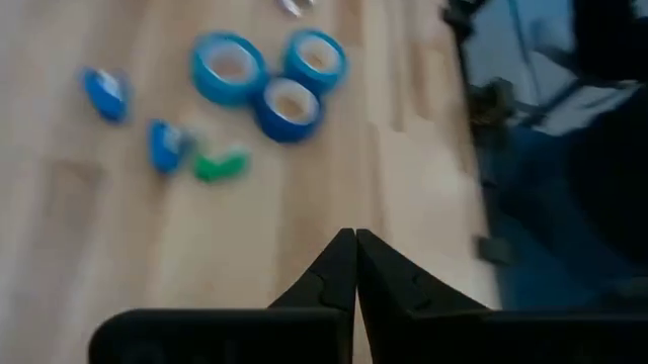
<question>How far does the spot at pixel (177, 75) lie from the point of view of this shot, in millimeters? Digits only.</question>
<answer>285</answer>
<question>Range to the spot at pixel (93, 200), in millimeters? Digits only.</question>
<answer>230</answer>
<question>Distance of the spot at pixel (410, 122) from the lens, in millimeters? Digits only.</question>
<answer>372</answer>
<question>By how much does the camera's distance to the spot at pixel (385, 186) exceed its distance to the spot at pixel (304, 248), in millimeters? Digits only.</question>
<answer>53</answer>
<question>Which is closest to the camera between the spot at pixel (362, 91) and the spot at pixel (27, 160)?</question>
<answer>spot at pixel (27, 160)</answer>
